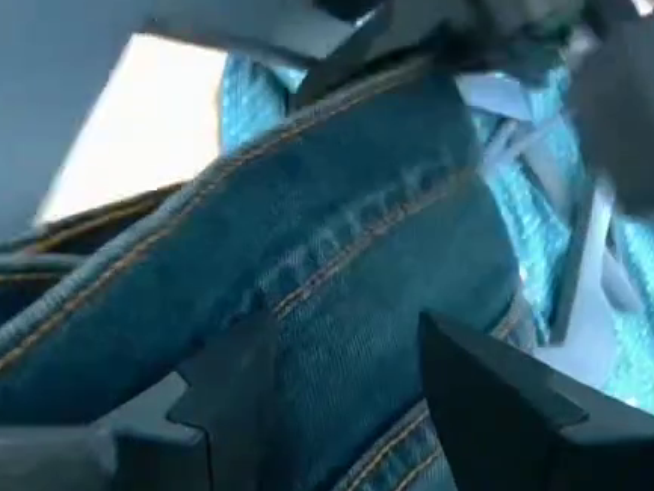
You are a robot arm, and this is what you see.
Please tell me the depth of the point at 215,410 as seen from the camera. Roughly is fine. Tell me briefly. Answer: The camera sees the point at 215,410 at a depth of 0.06m.
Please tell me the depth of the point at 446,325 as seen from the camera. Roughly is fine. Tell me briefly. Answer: The camera sees the point at 446,325 at a depth of 0.09m.
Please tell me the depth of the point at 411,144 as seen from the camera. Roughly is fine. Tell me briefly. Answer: The camera sees the point at 411,144 at a depth of 0.14m.
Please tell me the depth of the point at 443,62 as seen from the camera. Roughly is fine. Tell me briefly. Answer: The camera sees the point at 443,62 at a depth of 0.14m.
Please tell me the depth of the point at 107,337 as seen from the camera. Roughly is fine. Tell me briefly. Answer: The camera sees the point at 107,337 at a depth of 0.09m.
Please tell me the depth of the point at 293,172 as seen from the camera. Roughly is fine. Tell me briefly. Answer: The camera sees the point at 293,172 at a depth of 0.12m.
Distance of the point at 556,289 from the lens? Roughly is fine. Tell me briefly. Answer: The point at 556,289 lies at roughly 0.32m from the camera.
